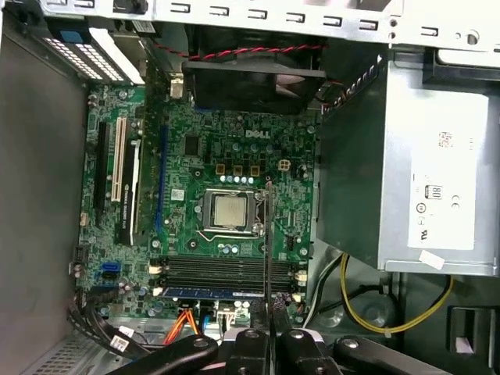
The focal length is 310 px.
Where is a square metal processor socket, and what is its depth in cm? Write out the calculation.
Position in the image: (230, 214)
Edges: (215, 210), (245, 212)
Size in pixels = √((245 - 215)² + (212 - 210)²) = 30 px
Real size ≈ 3.2 cm
Depth = focal length · real size / size in pixels = 310 · 3.2 / 30 = 33.1 cm
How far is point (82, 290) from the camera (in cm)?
31.6
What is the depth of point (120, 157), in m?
0.31
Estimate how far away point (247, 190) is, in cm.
32.9
